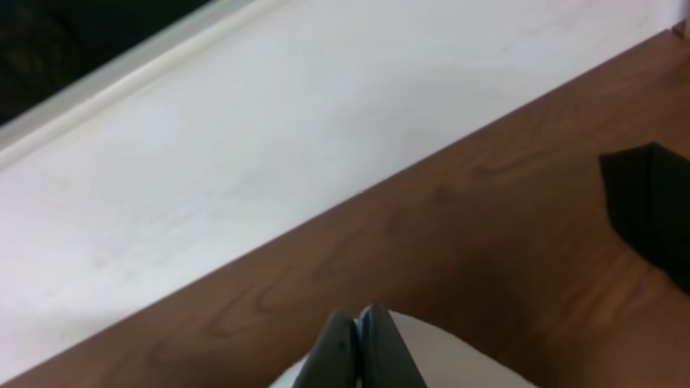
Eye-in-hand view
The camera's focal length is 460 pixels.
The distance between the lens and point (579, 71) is 72 cm.
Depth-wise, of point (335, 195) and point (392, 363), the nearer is point (392, 363).
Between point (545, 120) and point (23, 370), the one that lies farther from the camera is point (23, 370).
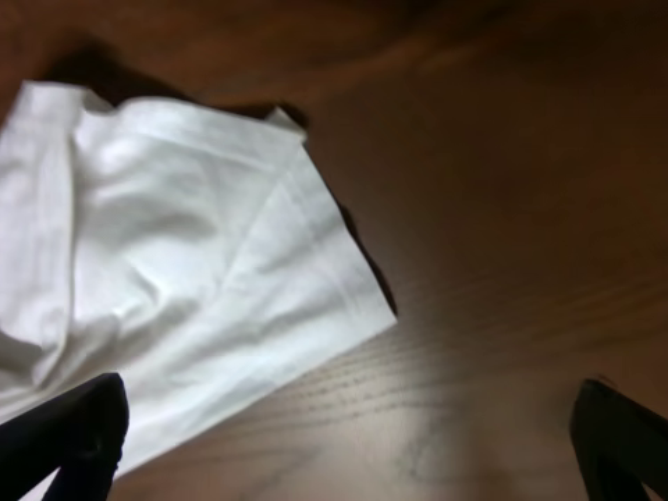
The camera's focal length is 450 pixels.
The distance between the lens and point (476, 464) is 26 cm.
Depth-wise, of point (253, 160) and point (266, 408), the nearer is point (253, 160).
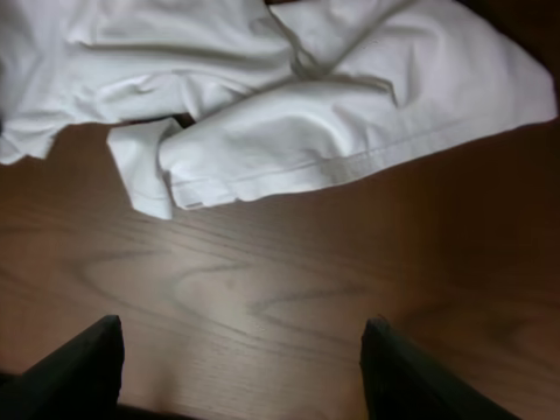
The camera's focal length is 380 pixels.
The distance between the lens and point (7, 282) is 37 cm.
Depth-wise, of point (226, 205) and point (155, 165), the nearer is point (155, 165).
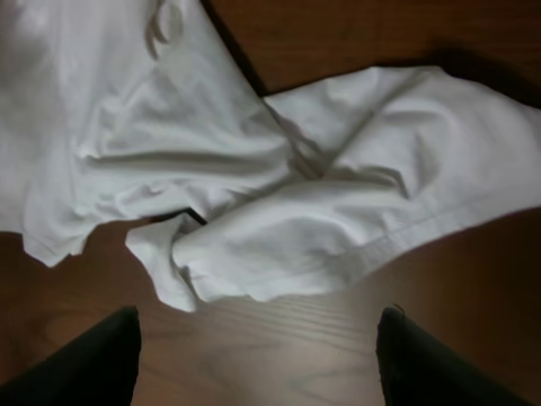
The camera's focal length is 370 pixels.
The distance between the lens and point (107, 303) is 38 cm.
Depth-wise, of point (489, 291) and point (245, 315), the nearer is point (489, 291).
